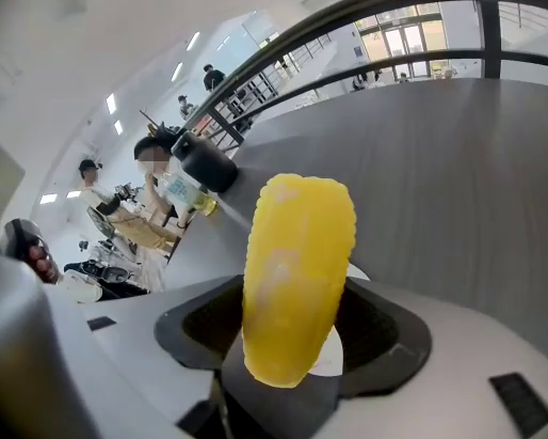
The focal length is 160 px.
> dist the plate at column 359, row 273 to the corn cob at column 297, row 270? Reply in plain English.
As the crow flies, the plate at column 359, row 273 to the corn cob at column 297, row 270 is 16.0 centimetres.
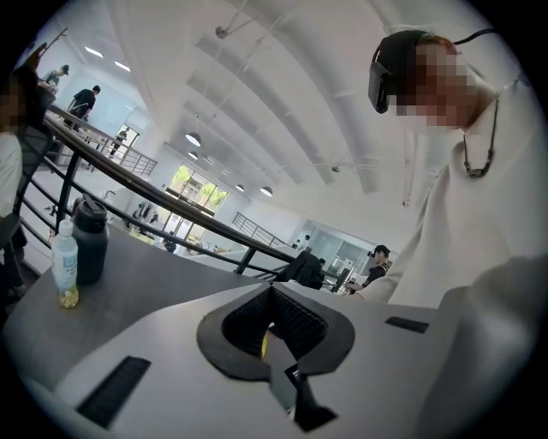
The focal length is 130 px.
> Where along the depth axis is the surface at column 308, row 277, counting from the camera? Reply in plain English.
From where the picture was taken, the surface at column 308, row 277 is about 113.2 centimetres away.
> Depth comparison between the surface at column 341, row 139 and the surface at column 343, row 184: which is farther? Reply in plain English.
Given the surface at column 341, row 139 and the surface at column 343, row 184, the farther one from the lens is the surface at column 343, row 184.
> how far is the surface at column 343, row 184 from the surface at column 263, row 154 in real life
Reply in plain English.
The straight-line distance between the surface at column 263, row 154 and the surface at column 343, row 184 is 289.6 centimetres.
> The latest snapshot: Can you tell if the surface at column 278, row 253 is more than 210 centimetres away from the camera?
No
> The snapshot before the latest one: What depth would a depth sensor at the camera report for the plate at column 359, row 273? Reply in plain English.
The distance between the lens and the plate at column 359, row 273 is 18.5 centimetres.
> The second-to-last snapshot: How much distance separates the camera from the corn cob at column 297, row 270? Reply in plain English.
The distance between the lens and the corn cob at column 297, row 270 is 6.6 centimetres.
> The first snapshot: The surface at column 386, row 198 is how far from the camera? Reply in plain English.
Along the camera's viewing axis, the surface at column 386, row 198 is 20.5 centimetres out.
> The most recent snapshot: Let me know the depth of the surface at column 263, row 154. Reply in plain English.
The range from the camera to the surface at column 263, row 154 is 433.2 centimetres.
